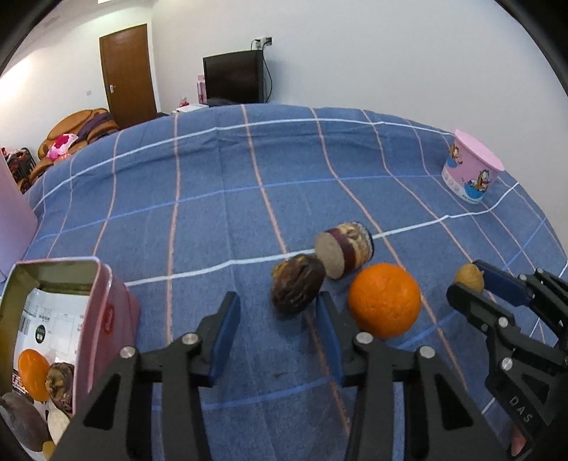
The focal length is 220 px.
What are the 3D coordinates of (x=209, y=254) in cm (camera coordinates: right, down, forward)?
(-5.1, 0.9, 15.9)

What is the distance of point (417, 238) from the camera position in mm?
176

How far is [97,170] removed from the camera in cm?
20.0

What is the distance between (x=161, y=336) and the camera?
114mm

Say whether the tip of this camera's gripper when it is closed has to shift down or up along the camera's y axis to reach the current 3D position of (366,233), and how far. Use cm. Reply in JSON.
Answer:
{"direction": "up", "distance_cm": 4.1}

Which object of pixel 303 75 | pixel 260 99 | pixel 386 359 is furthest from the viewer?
pixel 260 99

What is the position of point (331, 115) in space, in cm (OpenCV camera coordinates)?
(7.3, -17.2, 25.1)

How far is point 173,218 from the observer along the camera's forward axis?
0.185 m

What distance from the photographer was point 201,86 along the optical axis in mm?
1615

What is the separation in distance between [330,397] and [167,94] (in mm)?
3949

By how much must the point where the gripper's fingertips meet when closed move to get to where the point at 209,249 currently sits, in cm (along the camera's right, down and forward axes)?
(-5.3, -2.9, 3.1)

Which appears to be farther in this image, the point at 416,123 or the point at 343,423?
the point at 416,123

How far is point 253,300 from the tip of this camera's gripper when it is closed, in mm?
16

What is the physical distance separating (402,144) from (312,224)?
0.221m

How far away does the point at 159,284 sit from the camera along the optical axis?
0.458 feet

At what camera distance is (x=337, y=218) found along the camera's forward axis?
0.190m

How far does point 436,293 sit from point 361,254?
0.079 metres

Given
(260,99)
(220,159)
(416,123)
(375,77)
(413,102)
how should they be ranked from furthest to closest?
(260,99)
(375,77)
(413,102)
(416,123)
(220,159)

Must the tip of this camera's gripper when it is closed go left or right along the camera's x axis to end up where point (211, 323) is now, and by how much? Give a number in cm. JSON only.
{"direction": "left", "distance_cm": 2.9}

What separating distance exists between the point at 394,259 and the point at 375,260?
0.018 m

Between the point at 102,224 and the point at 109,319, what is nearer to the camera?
the point at 109,319

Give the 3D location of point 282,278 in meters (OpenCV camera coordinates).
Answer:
(0.002, 0.018, 0.107)

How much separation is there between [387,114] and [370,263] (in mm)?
1034

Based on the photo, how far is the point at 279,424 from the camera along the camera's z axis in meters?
0.084

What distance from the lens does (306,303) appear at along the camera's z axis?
11.0 cm

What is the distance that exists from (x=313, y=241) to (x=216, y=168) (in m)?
0.138

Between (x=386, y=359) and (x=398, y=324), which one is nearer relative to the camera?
(x=386, y=359)
